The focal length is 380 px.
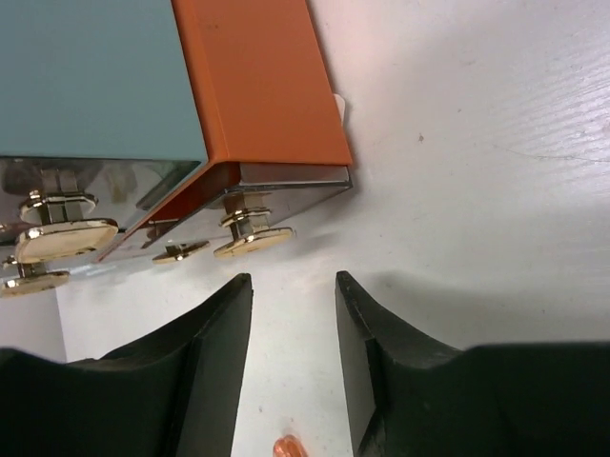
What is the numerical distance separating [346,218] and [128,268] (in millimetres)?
326

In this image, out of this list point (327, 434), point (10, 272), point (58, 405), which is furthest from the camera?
point (327, 434)

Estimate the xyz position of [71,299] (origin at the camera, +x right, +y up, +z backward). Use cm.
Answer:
(-41.2, -12.0, -65.4)

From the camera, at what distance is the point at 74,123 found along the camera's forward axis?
9.5 cm

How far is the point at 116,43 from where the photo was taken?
0.108m

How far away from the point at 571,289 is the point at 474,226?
0.036 metres

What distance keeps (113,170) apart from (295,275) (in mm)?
124

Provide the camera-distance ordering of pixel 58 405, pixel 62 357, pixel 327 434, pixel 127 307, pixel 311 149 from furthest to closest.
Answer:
pixel 62 357 > pixel 127 307 > pixel 327 434 > pixel 311 149 > pixel 58 405

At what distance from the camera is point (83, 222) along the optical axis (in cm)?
11.3

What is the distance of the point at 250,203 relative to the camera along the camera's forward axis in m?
0.154

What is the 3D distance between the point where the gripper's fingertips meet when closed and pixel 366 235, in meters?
0.045

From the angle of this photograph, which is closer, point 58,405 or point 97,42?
point 58,405

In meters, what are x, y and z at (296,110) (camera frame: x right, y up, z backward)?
(-0.004, 0.049, -0.152)

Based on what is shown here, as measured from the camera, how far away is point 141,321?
1.332 feet

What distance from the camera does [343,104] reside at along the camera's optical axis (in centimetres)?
17.2

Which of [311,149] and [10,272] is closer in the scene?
[311,149]

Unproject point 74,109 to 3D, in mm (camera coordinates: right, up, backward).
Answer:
(-59, 31, -96)

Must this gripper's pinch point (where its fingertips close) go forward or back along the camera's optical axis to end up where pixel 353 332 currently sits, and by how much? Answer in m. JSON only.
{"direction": "back", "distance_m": 0.058}

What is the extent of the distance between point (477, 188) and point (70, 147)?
0.128 metres

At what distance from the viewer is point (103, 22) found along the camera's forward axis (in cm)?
10.7

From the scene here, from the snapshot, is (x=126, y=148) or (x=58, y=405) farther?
(x=126, y=148)

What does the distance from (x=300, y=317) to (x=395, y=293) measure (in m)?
0.067

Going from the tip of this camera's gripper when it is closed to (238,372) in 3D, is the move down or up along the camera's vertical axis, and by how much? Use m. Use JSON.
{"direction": "down", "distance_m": 0.025}

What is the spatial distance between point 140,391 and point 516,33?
0.474ft

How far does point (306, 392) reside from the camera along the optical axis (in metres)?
0.217

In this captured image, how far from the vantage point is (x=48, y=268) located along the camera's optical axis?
178mm

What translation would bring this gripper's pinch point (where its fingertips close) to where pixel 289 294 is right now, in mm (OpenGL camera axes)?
(-5, -18, -70)
